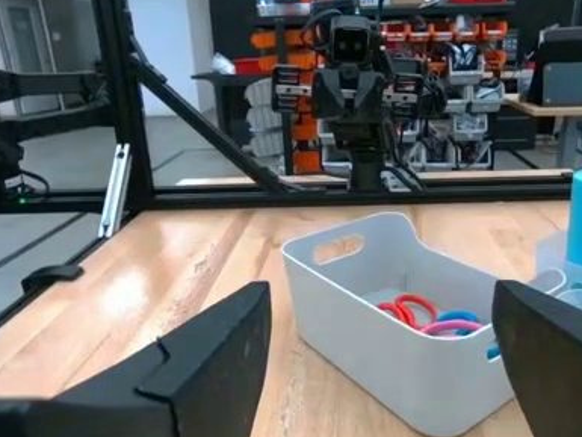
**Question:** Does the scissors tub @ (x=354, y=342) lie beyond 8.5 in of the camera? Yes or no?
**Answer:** yes

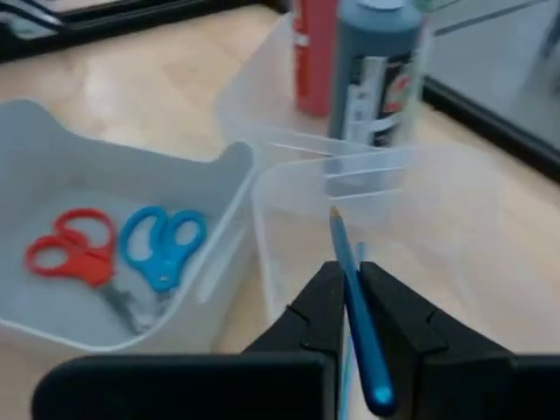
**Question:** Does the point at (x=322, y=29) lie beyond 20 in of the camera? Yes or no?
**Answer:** no

